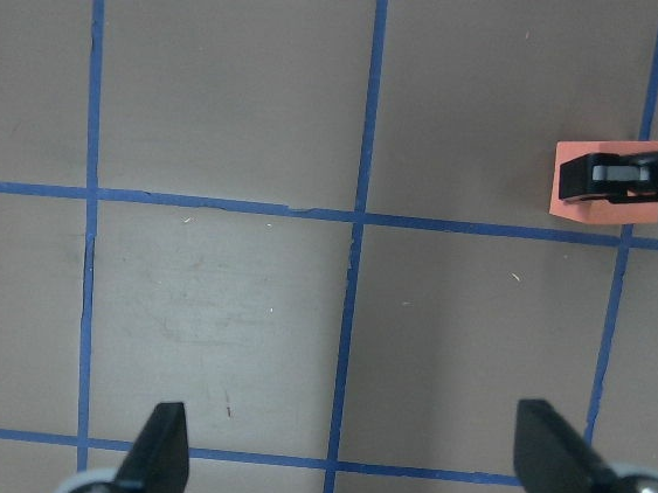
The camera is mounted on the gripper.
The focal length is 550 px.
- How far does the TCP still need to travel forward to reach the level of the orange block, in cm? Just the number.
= 28.0
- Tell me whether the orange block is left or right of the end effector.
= right
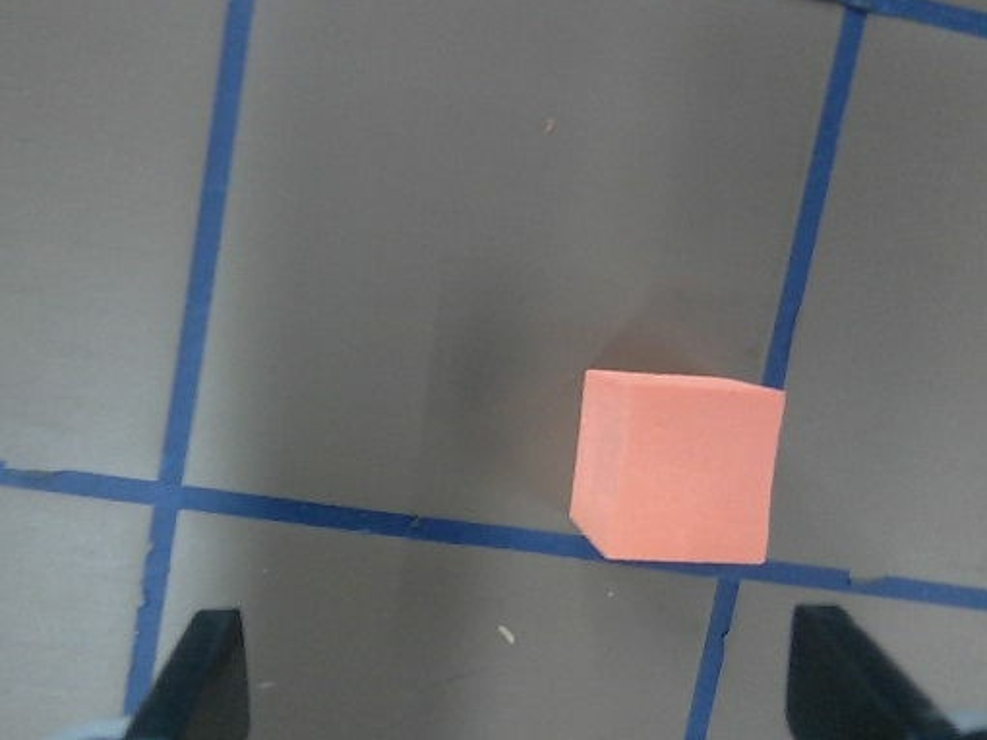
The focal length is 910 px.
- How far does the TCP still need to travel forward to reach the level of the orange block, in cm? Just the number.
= 16.3
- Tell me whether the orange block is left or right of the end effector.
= right
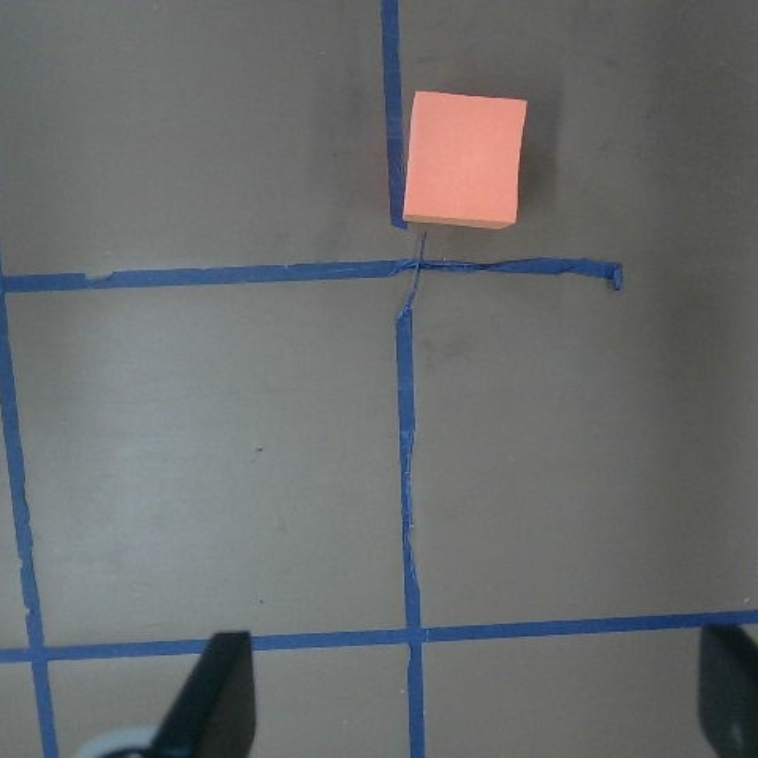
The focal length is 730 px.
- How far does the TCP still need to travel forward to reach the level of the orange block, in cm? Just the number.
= 23.6
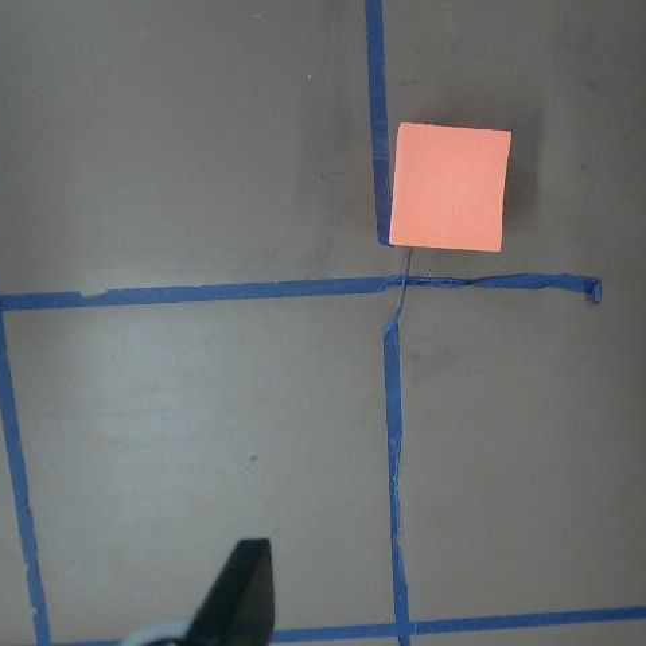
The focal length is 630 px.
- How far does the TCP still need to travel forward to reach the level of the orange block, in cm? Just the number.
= 17.7
